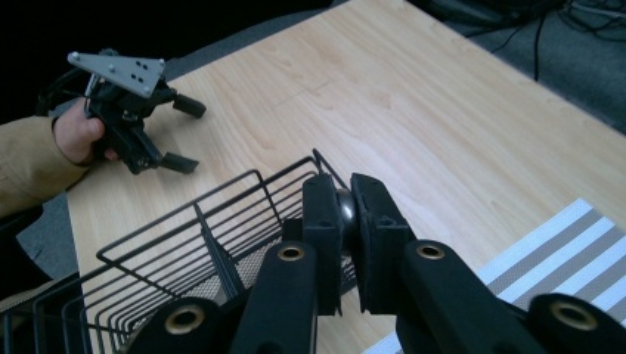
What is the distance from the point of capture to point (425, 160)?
1.231 ft

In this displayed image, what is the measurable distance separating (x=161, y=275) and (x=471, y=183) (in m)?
0.346

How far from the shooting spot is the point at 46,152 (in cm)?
35.5

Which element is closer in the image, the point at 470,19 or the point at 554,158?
the point at 554,158

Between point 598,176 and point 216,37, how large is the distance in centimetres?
146.5

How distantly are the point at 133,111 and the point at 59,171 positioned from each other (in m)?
0.115

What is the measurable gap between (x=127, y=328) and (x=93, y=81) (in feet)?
0.833

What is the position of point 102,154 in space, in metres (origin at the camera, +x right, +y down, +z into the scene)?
(-0.269, -0.029, 0.409)

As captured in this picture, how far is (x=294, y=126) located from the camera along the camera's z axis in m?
0.426

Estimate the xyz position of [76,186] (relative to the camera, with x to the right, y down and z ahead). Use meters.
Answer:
(-0.303, 0.013, 0.408)

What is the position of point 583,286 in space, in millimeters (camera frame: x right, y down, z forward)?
(243, 99, 286)

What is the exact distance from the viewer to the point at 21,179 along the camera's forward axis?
1.151 feet

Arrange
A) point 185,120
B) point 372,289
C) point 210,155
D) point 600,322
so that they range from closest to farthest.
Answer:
1. point 600,322
2. point 372,289
3. point 210,155
4. point 185,120

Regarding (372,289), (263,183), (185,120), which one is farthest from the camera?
(185,120)

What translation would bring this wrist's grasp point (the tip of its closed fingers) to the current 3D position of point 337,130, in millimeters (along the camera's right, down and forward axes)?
(23, -66, 302)

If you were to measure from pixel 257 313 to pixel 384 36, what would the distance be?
53.2 centimetres

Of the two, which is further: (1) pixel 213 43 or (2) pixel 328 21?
(1) pixel 213 43

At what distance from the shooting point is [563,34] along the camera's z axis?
141.4 cm

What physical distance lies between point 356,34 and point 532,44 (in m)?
1.304

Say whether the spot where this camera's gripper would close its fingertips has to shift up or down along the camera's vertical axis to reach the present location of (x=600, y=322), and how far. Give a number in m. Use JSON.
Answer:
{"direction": "down", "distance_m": 0.017}

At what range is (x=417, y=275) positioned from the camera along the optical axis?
0.063 meters

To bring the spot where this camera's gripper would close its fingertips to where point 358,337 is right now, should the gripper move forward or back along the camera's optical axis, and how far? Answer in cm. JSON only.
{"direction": "forward", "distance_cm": 17.1}

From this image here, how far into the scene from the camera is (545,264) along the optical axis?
0.980 ft

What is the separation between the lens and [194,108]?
0.437 metres

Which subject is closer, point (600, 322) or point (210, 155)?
point (600, 322)

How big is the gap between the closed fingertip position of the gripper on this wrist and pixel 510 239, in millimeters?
281

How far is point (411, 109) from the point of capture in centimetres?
42.0
